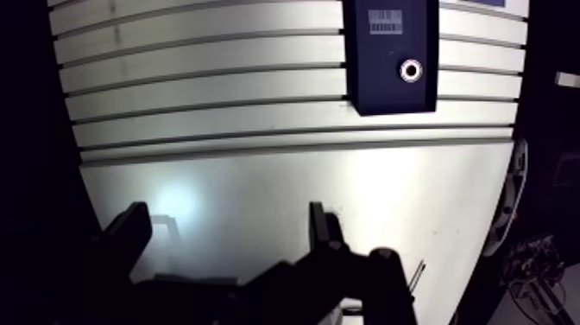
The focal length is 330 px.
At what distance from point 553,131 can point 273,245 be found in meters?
2.017

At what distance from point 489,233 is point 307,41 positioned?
571 millimetres

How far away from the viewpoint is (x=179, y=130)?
49.4cm

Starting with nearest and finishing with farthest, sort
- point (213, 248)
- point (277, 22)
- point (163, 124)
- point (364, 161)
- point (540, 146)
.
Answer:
1. point (277, 22)
2. point (163, 124)
3. point (364, 161)
4. point (213, 248)
5. point (540, 146)

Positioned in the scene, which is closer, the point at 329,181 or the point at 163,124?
the point at 163,124

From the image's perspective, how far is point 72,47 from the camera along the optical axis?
16.30 inches

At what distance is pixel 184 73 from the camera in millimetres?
459

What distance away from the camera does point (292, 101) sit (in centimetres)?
48.5

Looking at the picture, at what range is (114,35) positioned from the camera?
414 millimetres

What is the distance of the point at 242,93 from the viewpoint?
0.472 metres

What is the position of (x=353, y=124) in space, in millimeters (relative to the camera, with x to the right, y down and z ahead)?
(103, -73, 502)

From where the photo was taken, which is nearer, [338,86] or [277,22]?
[277,22]

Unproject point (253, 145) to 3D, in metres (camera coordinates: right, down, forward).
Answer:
(-0.052, -0.040, 0.512)

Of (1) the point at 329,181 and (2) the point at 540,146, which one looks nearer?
(1) the point at 329,181

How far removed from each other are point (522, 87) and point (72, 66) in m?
1.960

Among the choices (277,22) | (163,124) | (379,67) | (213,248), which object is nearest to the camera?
(277,22)

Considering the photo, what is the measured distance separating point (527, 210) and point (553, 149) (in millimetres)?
467

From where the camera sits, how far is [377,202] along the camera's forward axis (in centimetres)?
56.4

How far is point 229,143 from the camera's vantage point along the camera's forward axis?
0.508 meters

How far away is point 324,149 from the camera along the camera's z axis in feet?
1.683

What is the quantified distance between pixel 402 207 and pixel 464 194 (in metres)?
0.132

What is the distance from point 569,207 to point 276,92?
2685 mm

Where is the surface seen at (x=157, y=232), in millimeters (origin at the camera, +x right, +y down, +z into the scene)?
(-237, 111, 568)
